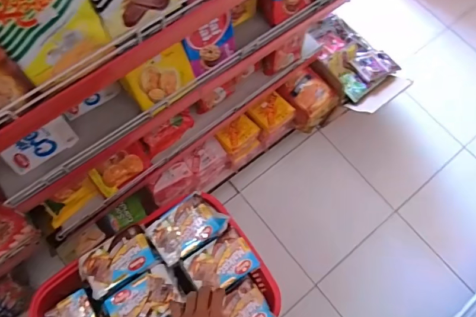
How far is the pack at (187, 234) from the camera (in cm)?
66.8
